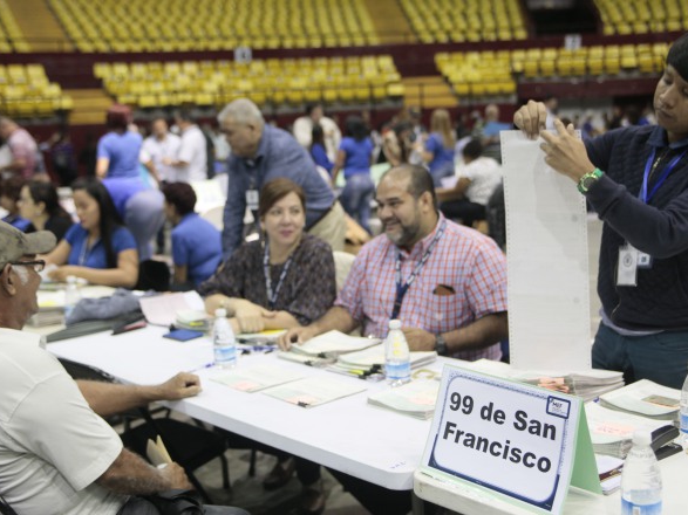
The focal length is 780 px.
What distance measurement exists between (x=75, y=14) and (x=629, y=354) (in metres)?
19.3

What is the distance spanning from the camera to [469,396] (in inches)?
68.9

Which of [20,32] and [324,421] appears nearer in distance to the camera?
[324,421]

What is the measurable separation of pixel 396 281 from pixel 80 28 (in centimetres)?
1809

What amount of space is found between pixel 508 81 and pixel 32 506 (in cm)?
1823

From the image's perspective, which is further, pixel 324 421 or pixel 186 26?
pixel 186 26

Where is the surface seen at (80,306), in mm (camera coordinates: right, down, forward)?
(-1203, 222, 3580)

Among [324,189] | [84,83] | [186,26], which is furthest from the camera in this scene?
[186,26]

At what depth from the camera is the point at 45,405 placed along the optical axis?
1831 millimetres

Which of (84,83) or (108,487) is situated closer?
(108,487)

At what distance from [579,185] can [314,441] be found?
955mm

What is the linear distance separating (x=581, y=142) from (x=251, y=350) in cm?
156

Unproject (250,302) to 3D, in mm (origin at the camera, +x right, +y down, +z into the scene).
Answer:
(-402, 194, 3343)

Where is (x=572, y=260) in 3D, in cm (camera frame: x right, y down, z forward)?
(61, 1, 206)

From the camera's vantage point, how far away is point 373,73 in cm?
1869

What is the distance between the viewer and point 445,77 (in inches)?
758

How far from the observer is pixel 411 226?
3.02 meters

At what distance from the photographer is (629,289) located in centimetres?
221

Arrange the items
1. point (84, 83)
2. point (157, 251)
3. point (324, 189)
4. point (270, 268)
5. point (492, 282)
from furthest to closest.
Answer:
point (84, 83) → point (157, 251) → point (324, 189) → point (270, 268) → point (492, 282)

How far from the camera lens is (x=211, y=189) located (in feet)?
25.4

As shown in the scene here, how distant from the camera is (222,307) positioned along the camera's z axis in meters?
3.34

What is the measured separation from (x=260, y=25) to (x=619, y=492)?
20397 mm

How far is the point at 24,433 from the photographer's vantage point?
1.84 metres
